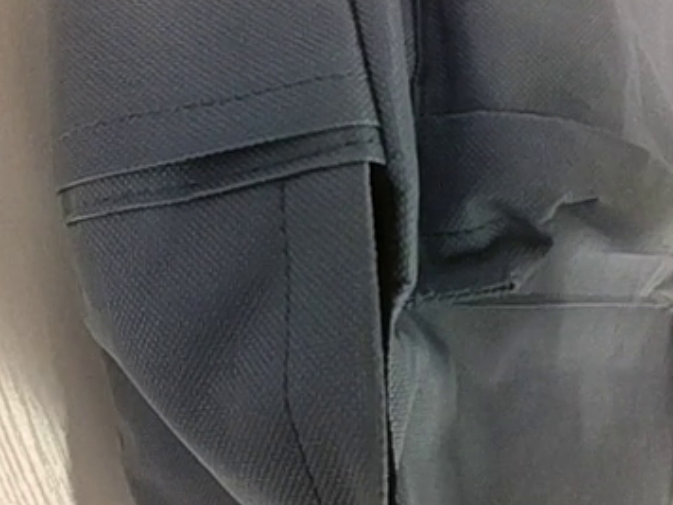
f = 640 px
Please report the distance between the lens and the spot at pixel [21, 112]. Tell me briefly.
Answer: I'd estimate 17.0cm.
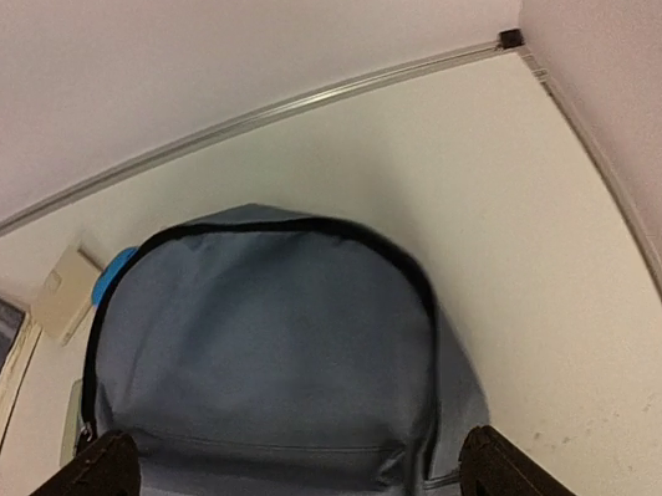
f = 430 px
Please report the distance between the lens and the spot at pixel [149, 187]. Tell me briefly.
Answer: I'd estimate 50.2cm.
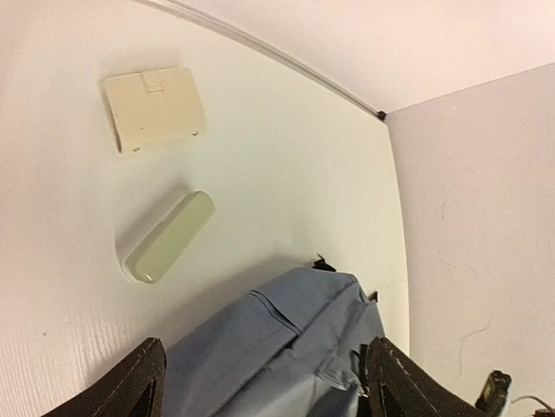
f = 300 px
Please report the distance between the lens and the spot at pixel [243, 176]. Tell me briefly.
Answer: I'd estimate 36.8cm.
